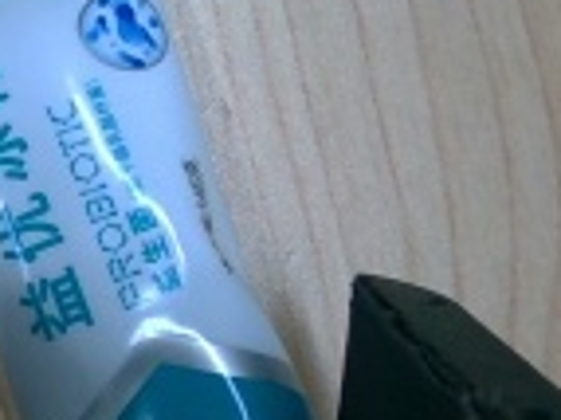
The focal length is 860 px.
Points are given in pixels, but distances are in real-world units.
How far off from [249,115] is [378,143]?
0.066 ft

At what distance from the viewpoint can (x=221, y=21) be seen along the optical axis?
13.4 centimetres

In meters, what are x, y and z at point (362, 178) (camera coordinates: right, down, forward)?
(0.012, -0.004, 0.135)

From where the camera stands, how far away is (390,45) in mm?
139

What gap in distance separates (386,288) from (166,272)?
0.03 meters

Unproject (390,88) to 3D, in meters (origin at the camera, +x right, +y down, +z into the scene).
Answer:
(0.016, -0.018, 0.138)

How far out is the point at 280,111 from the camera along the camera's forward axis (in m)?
0.13

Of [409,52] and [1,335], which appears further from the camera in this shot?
[409,52]

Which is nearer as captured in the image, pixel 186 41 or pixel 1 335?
pixel 1 335

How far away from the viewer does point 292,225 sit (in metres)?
0.13

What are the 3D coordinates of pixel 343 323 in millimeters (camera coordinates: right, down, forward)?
(9, 17, 130)

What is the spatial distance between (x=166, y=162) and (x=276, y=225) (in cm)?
2.5

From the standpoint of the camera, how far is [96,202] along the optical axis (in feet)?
0.35

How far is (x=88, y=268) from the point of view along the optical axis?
105 mm

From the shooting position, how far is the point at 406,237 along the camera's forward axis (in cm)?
13.5

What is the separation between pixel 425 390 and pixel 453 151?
64 millimetres

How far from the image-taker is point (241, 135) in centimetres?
13.2

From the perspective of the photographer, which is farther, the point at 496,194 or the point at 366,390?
the point at 496,194

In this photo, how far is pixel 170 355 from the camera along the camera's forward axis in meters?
0.10

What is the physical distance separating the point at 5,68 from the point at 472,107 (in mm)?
71
